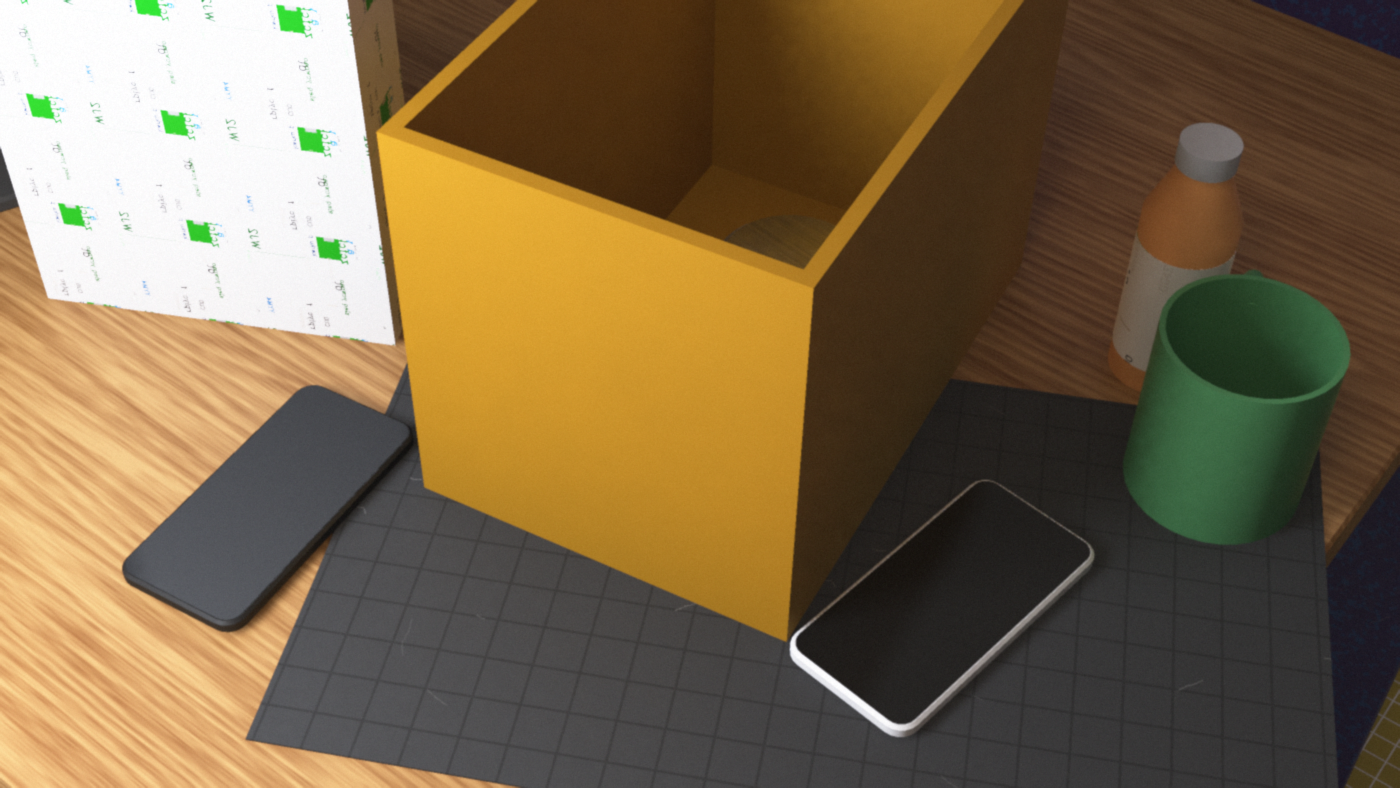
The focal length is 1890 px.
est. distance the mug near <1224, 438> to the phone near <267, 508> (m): 0.454
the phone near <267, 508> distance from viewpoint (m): 0.915
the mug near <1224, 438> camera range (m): 0.869
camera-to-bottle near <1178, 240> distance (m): 0.919
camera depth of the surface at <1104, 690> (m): 0.856
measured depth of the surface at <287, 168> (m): 0.933
